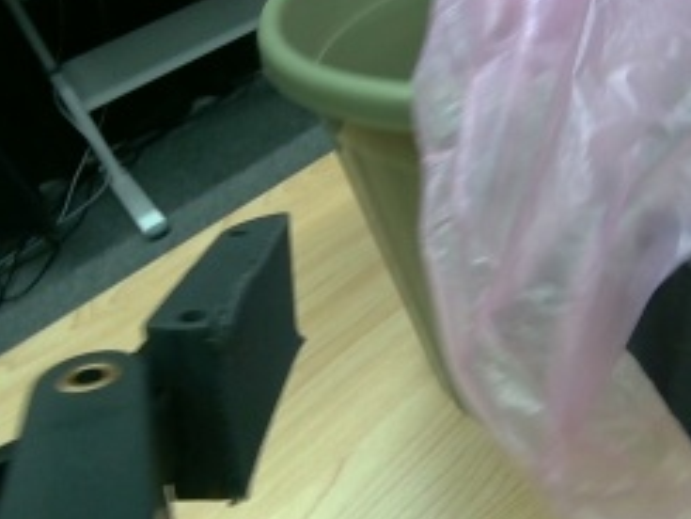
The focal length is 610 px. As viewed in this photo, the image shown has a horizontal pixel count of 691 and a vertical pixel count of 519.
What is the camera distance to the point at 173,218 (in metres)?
1.767

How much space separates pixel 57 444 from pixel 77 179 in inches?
82.54

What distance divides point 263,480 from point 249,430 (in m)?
0.243

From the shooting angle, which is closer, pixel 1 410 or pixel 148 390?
pixel 148 390

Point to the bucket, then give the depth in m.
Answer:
(339, 40), 0.273 m

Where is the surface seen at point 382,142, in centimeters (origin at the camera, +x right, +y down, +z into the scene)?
(1.1, -3.4, 17.8)

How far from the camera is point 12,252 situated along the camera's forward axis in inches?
71.91

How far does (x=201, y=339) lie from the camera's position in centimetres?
7.7

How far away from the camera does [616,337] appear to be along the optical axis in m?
0.090

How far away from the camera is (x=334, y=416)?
0.328 m

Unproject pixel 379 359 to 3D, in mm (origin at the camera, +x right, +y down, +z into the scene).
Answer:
(20, 56, 347)

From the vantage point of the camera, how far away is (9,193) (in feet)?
5.140

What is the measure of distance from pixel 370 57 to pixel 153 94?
6.513ft

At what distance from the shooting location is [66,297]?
1.627 m

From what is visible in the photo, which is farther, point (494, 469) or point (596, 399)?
point (494, 469)

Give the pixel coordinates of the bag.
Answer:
(689, 94)

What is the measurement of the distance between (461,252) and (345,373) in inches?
10.13

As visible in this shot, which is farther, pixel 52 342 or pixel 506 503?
pixel 52 342

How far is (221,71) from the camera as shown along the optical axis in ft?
7.384
